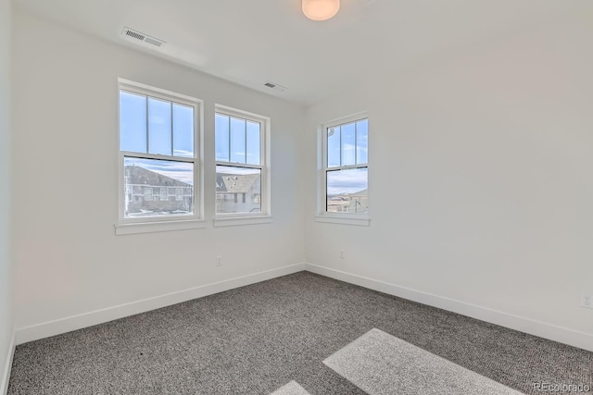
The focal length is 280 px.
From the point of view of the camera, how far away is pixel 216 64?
120 inches

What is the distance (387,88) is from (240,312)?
3.04 metres

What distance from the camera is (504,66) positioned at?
253 centimetres

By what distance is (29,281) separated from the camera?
2.27m

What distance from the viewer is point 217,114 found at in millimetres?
3541

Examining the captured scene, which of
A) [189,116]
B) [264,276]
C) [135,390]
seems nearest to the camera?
[135,390]

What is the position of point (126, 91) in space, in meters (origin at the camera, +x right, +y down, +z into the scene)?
(-1.72, -1.08, 2.84)

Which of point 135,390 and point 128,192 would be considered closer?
point 135,390

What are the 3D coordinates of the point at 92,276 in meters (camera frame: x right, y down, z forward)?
(-1.86, 0.72, 2.55)

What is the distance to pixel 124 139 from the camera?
2.81 metres

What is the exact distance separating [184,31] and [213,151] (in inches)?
51.3

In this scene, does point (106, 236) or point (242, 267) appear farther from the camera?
point (242, 267)

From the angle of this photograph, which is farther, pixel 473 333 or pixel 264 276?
pixel 264 276

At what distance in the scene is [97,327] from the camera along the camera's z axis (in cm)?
250

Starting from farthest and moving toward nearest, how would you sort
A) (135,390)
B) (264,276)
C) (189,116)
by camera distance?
1. (264,276)
2. (189,116)
3. (135,390)

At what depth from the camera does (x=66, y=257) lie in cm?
242

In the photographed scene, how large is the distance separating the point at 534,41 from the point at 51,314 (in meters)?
4.69

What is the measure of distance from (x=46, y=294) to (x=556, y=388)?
3742 millimetres

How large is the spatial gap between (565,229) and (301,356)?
91.4 inches

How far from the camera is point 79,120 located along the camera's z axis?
2482mm

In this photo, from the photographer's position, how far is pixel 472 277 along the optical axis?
9.00ft

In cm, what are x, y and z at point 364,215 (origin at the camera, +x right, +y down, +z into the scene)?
(89, 23, 367)

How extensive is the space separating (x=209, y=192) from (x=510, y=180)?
3080mm
